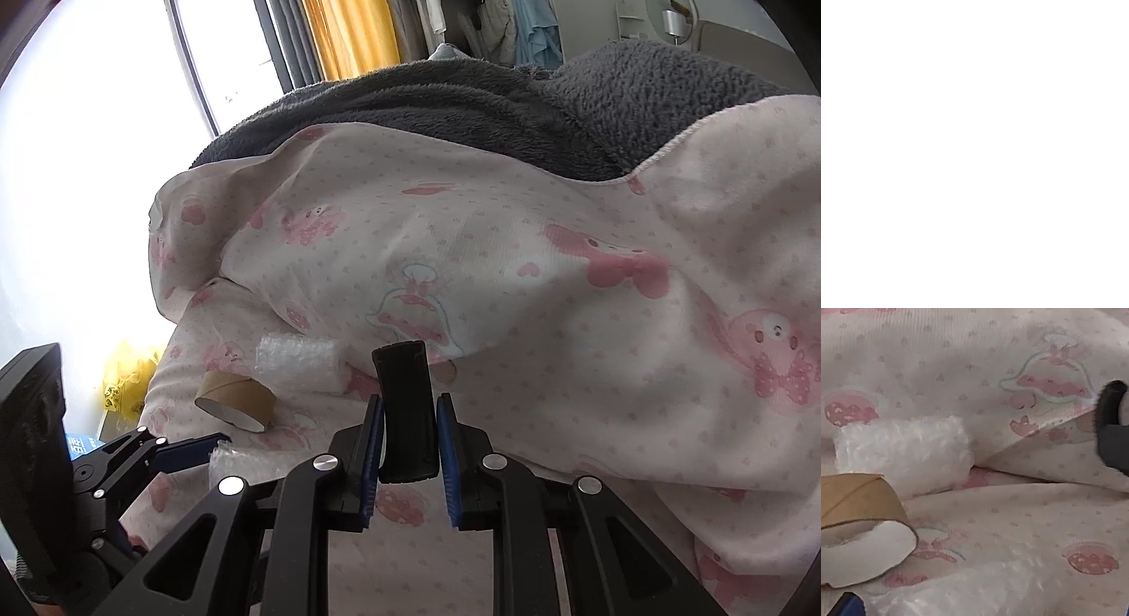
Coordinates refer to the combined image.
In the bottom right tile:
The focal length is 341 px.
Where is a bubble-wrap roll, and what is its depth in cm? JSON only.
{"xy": [902, 455], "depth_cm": 13.8}
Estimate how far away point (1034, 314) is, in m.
0.164
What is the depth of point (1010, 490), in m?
0.180
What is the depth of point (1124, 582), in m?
0.157
